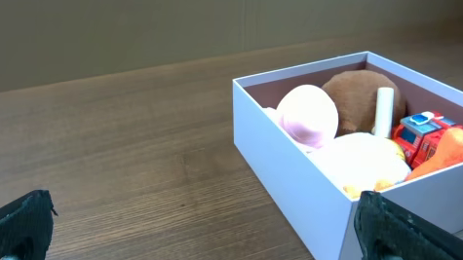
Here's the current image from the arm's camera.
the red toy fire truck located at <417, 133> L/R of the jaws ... right
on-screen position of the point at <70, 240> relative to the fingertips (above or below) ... below
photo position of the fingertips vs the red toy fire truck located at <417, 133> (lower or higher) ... lower
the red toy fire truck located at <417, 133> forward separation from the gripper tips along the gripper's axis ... 0.176 m
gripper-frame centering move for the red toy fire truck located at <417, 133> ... right: 0.197 m; down: 0.089 m
